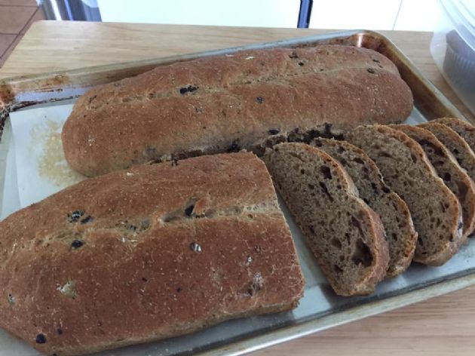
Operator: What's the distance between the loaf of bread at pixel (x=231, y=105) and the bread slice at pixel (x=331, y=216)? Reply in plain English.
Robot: That's roughly 133 millimetres.
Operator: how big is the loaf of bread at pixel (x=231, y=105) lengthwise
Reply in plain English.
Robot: 296 millimetres.
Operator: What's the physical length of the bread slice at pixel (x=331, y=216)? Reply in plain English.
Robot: It's about 130 millimetres long.
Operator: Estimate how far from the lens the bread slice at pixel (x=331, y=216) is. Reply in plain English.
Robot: The depth is 509 millimetres.
